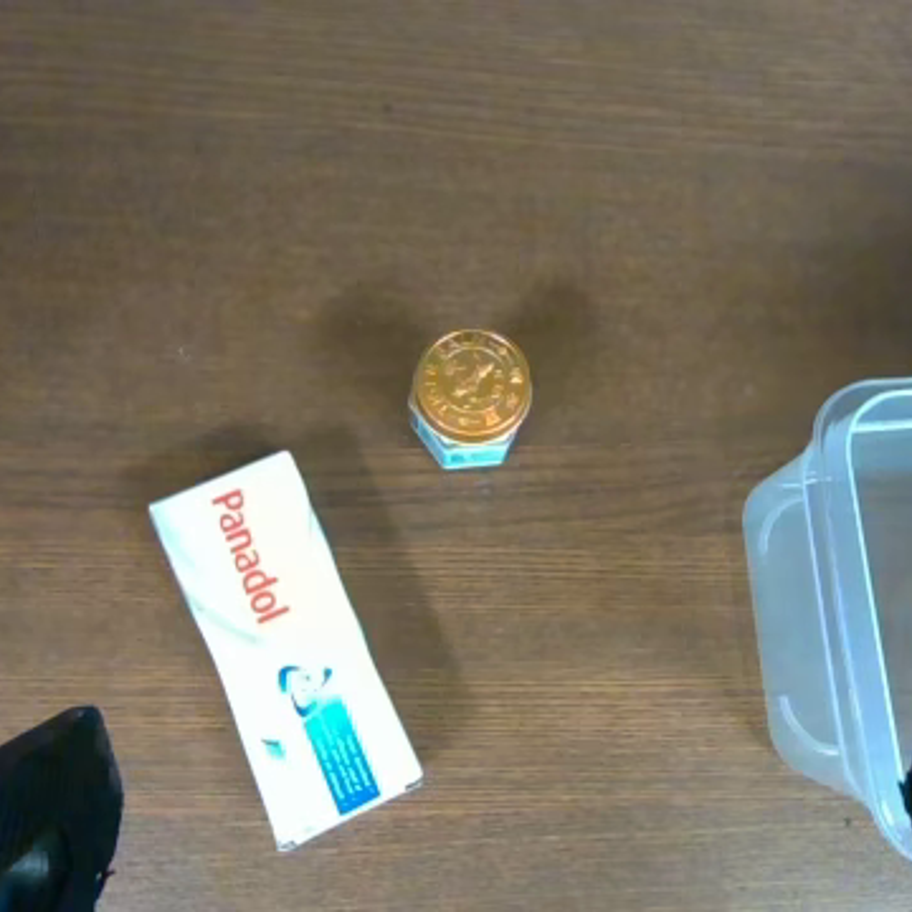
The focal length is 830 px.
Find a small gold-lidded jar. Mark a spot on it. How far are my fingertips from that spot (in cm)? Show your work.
Where the fingertips would meet: pixel (515, 749), depth ≈ 9.5 cm
Small gold-lidded jar: pixel (472, 381), depth ≈ 27.5 cm
Forward = object depth − fingertip depth = 27.5 − 9.5 = 18.0 cm
Right of the fingertips ≈ -1.6 cm
Down from the fingertips ≈ -5.9 cm
Total distance = √(forward² + right² + down²) = √(18.0² + (-1.6)² + (-5.9)²) = 19.0 cm
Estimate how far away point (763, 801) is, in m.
0.301
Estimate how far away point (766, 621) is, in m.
0.317
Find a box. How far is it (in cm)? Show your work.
Pixel: (241, 530)
Edge pixels: (216, 480), (351, 814)
Apparent span = √((351 − 216)² + (814 − 480)²) = 360 px
Real span ≈ 11.8 cm
Depth = focal length × real span / apparent span = 830 × 11.8 / 360 = 27.2 cm
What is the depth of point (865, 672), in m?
0.215
